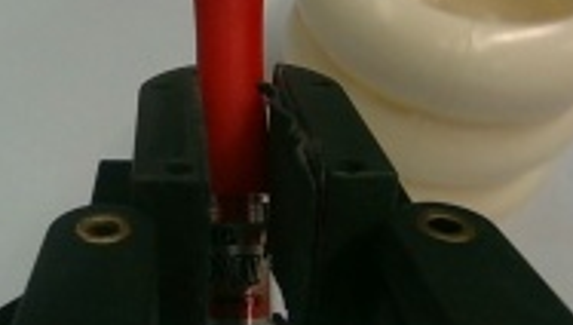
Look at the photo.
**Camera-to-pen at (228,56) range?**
98 mm

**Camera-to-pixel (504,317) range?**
63 mm

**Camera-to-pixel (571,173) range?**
284 mm

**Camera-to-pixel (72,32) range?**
297 mm

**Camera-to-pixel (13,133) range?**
261 mm

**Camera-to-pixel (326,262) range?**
79 mm

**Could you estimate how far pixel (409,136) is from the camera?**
211 mm

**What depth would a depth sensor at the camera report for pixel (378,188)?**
77 mm

